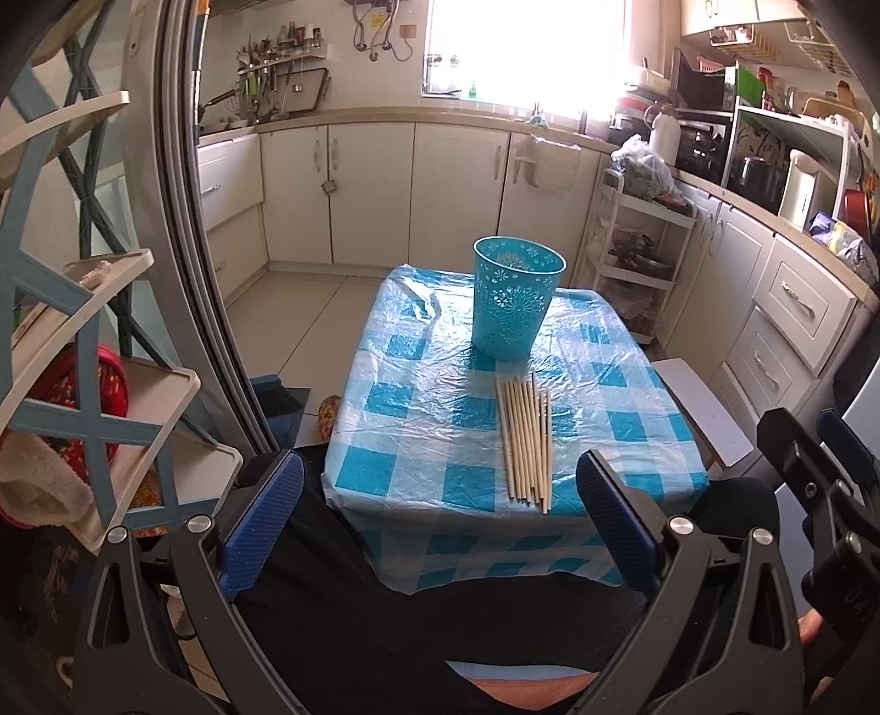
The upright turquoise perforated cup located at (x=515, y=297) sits 43.9 cm from the camera.
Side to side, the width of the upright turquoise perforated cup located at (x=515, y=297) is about 11.2 cm.
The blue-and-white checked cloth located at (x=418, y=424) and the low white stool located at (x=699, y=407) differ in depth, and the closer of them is the blue-and-white checked cloth.
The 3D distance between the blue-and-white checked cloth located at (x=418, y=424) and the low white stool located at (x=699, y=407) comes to 75.6 cm.
